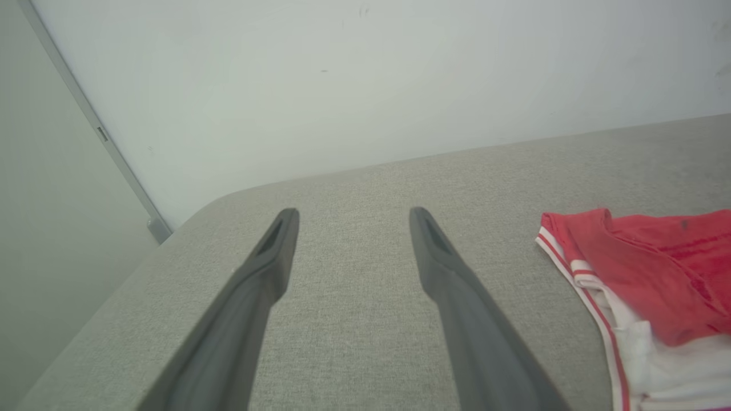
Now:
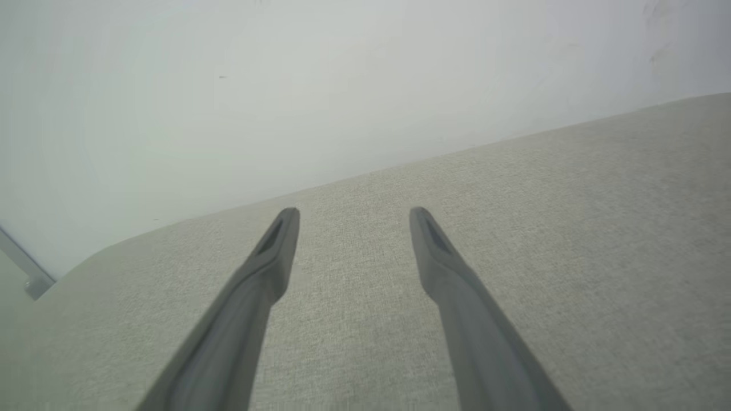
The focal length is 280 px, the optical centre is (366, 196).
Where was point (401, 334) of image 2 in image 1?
[469, 243]
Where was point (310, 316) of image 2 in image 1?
[406, 232]
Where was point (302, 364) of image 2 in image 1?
[404, 254]
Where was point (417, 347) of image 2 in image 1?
[480, 250]
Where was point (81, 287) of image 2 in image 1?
[226, 214]
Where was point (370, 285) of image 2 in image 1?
[447, 218]
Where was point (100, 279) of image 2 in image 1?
[240, 210]
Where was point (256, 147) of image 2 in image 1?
[342, 128]
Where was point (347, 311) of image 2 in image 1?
hidden
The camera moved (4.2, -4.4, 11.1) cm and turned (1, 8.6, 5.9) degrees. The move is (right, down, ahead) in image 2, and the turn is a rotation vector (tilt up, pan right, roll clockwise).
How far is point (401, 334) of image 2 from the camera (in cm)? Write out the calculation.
In image 1: (469, 243)
Lens distortion: small
With the camera's turn undone = (469, 243) rotated by (-1, -8.6, -5.9) degrees = (428, 238)
Disparity in y = 238 - 334 = -96 px
Pixels from centre = 238 - 196 = 42 px
Depth = (focal length * move down - pixels from centre * move ahead) / disparity = (280 * (-4.4) - 42 * 11.1) / (-96) = (-1232 - 466.2) / (-96) = -1698.2 / (-96) = 17.7 cm
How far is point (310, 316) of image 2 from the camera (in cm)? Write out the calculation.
In image 1: (406, 232)
Lens distortion: small
With the camera's turn undone = (406, 232) rotated by (-1, -8.6, -5.9) degrees = (368, 234)
Disparity in y = 234 - 316 = -82 px
Pixels from centre = 234 - 196 = 38 px
Depth = (focal length * move down - pixels from centre * move ahead) / disparity = (280 * (-4.4) - 38 * 11.1) / (-82) = (-1232 - 421.8) / (-82) = -1653.8 / (-82) = 20.2 cm
